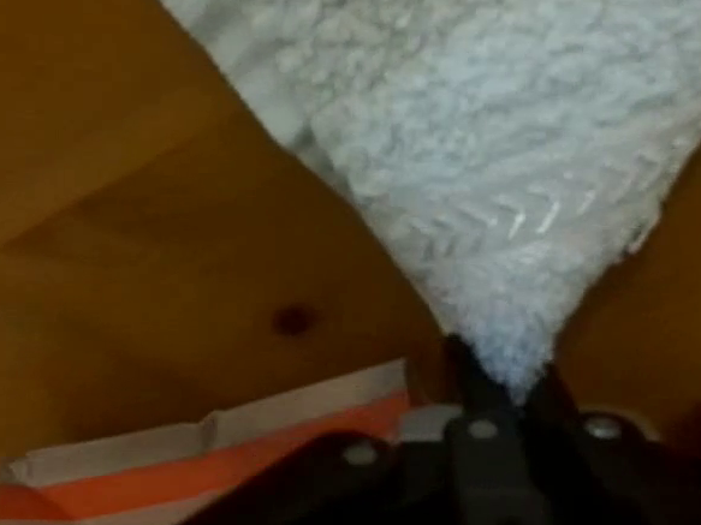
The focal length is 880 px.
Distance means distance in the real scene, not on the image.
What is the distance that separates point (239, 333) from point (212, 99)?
0.055m

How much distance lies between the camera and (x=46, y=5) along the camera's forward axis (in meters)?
0.139

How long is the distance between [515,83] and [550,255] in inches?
1.13

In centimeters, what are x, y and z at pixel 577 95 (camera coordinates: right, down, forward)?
(3.5, -2.5, 13.6)

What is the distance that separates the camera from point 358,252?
0.173m

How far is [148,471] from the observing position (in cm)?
17.9

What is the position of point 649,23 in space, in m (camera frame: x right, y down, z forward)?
(0.044, -0.035, 0.132)

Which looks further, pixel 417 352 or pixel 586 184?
pixel 417 352

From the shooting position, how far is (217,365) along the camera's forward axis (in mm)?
191

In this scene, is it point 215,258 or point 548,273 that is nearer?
point 548,273

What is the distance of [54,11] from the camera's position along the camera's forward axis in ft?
0.459

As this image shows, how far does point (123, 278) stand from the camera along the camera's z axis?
0.573ft

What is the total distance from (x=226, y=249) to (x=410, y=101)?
5.3 centimetres

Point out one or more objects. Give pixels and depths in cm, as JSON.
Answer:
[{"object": "white cloth", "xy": [514, 22], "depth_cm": 13.1}]

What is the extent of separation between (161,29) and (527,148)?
0.201ft

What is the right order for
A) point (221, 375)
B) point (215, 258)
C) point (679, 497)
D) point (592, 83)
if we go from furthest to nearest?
point (221, 375) > point (215, 258) > point (592, 83) > point (679, 497)

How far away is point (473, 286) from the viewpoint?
0.147m

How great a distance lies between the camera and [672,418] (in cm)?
20.7
